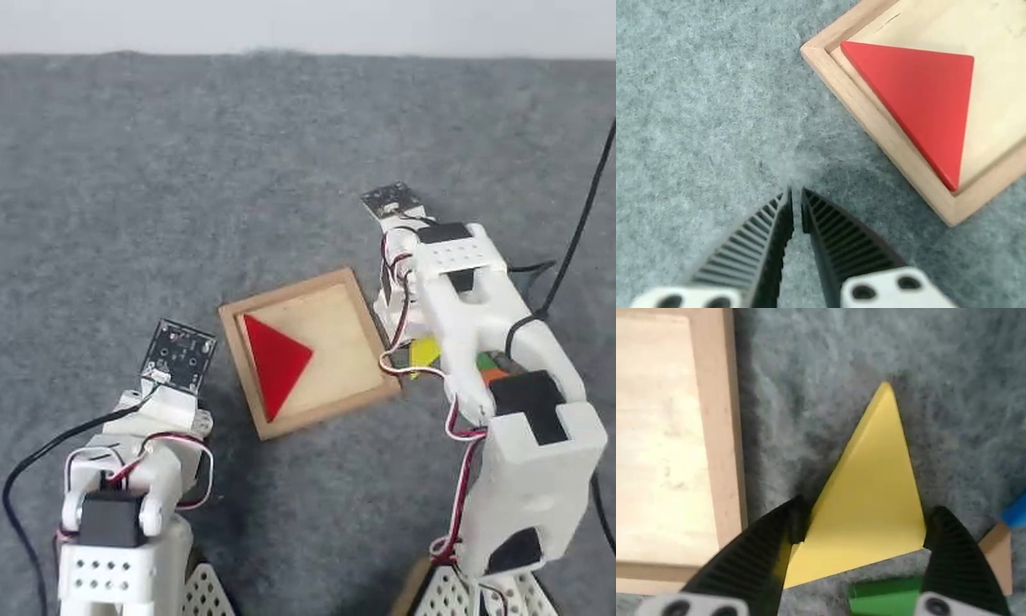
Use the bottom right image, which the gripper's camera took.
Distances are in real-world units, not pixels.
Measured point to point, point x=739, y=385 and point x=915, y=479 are 0.07 metres apart.
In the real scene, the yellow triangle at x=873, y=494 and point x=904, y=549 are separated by 0.03 metres, point to point.
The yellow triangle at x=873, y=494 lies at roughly 0.11 metres from the camera.
